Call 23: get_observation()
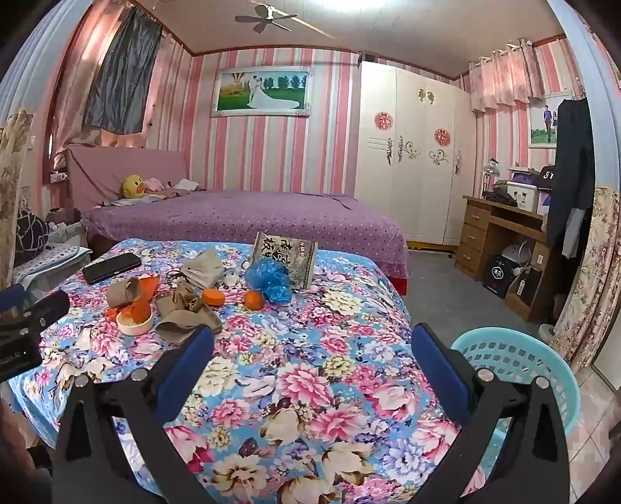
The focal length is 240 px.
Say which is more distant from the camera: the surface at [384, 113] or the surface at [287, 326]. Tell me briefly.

The surface at [384, 113].

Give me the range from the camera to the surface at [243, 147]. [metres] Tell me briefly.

2.82m, roughly.

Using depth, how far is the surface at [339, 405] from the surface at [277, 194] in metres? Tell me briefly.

2.37m or so.

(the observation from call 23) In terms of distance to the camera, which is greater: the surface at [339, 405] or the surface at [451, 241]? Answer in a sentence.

The surface at [451, 241] is deeper.

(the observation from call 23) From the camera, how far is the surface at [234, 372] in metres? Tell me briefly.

Maybe 0.23m.

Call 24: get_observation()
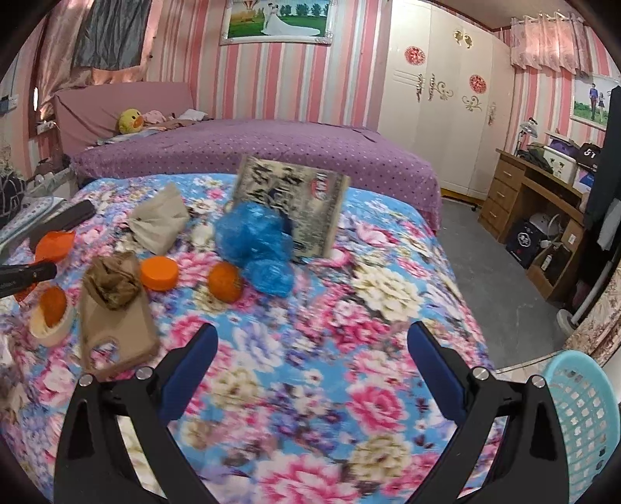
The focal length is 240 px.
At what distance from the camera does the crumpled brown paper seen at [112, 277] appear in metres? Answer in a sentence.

The camera is 0.15m from the crumpled brown paper seen at [112, 277].

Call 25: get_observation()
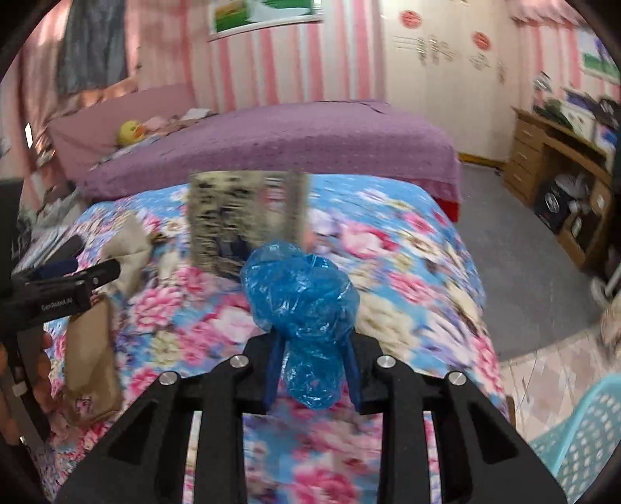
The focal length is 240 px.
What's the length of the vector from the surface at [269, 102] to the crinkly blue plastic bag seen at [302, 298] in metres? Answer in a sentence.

It comes to 2.91m.

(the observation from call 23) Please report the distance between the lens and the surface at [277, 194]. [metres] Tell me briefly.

Somewhere near 2.42m.

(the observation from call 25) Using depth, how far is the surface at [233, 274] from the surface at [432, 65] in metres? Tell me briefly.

roughly 2.41m

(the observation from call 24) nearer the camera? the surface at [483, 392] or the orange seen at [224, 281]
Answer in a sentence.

The nearer one is the surface at [483, 392].

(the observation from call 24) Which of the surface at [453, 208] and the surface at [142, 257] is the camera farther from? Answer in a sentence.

The surface at [453, 208] is farther.

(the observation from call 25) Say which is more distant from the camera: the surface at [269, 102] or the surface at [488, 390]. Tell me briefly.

Looks like the surface at [269, 102].

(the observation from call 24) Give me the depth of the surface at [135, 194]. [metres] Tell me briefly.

Looks like 0.34m.

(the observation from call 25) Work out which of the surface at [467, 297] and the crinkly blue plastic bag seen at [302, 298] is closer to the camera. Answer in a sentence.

That would be the crinkly blue plastic bag seen at [302, 298].

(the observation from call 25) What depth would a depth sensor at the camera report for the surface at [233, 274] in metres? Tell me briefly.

0.20m.

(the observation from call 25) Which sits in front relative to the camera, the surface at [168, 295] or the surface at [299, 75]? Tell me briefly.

Looks like the surface at [168, 295].

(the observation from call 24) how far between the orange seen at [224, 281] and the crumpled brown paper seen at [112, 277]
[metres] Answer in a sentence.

I get 0.10m.

